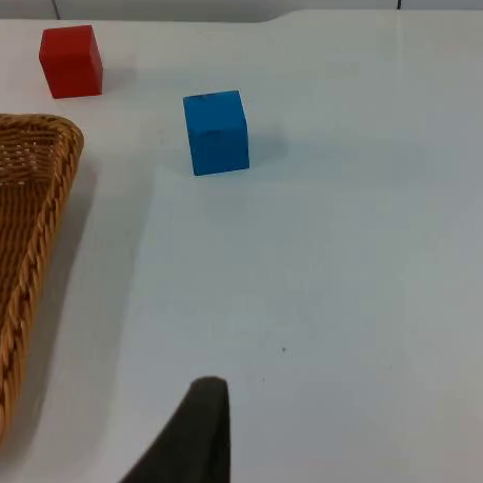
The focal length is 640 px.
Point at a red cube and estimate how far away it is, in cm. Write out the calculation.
Position in the image: (69, 56)
Opposite edges: (67, 28), (74, 96)
Apparent span = √((74 − 67)² + (96 − 28)²) = 68 px
Actual span ≈ 6.5 cm
Depth = focal length × actual span ÷ apparent span = 640 × 6.5 ÷ 68 = 61.2 cm
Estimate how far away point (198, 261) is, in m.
0.504
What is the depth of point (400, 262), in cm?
49.6
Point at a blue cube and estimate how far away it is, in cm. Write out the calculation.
Position in the image: (214, 115)
Opposite edges: (211, 93), (223, 171)
Apparent span = √((223 − 211)² + (171 − 93)²) = 79 px
Actual span ≈ 6.7 cm
Depth = focal length × actual span ÷ apparent span = 640 × 6.7 ÷ 79 = 54.3 cm
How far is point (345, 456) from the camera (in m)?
0.398
